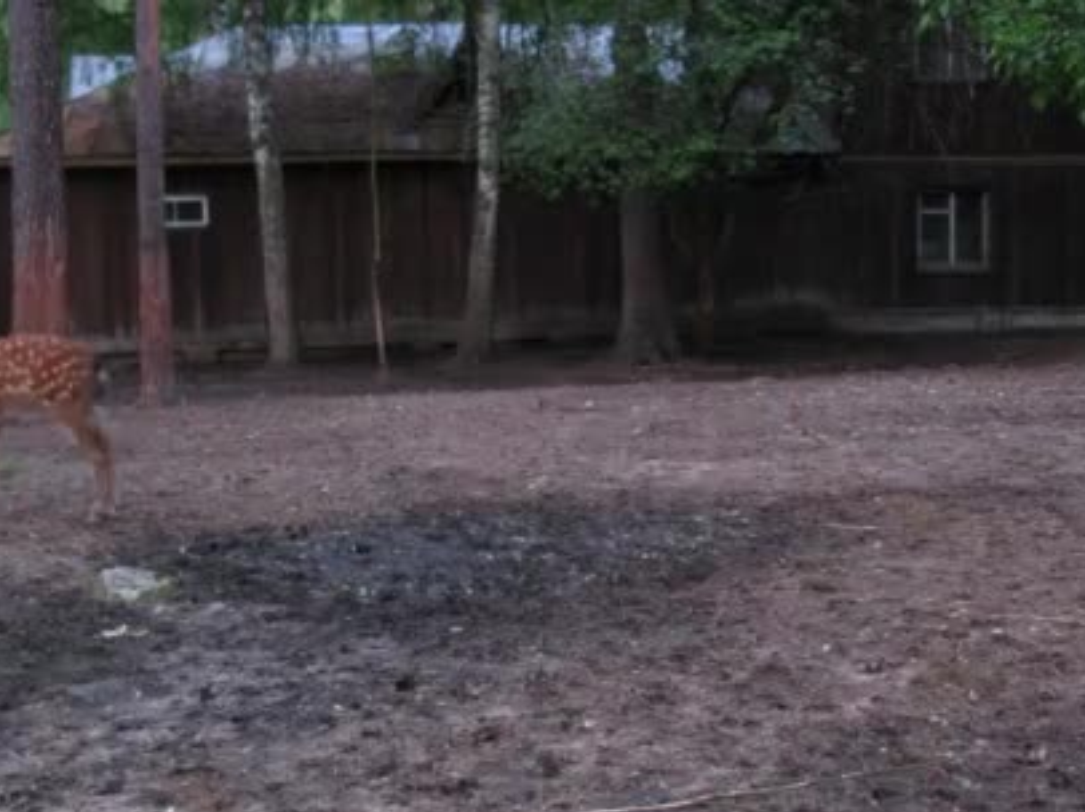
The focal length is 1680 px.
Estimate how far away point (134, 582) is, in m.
7.148
